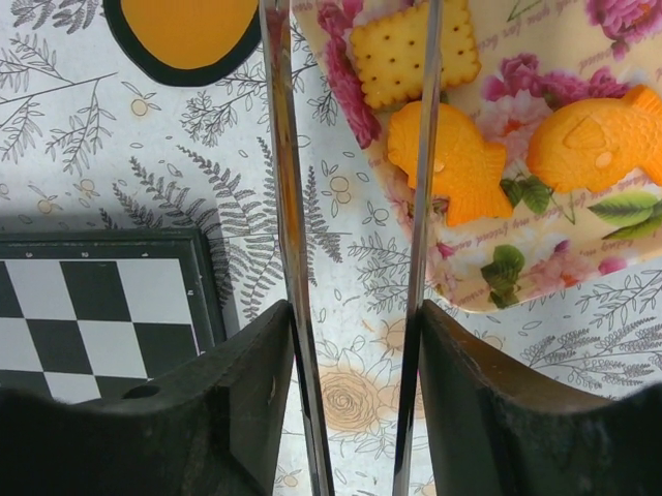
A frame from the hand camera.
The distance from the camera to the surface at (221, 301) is two hundred fifty millimetres.
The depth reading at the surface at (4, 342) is two hundred seventy-three millimetres.
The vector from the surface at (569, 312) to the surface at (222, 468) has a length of one hundred eighty-three millimetres.
